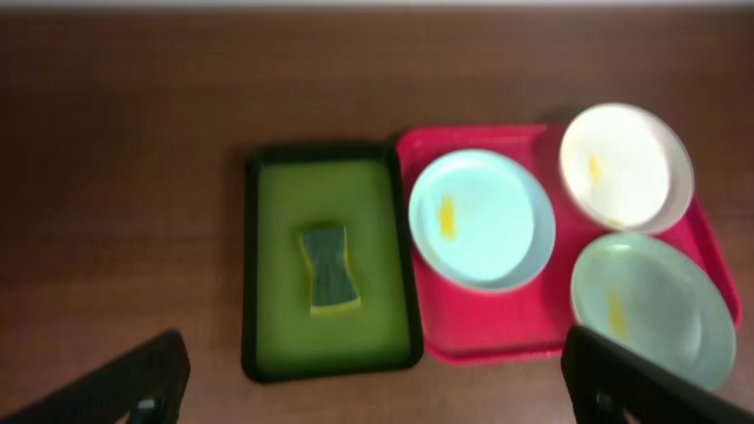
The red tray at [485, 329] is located 394 mm from the end effector's fingertips.
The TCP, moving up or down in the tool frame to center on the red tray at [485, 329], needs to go 251 mm down.
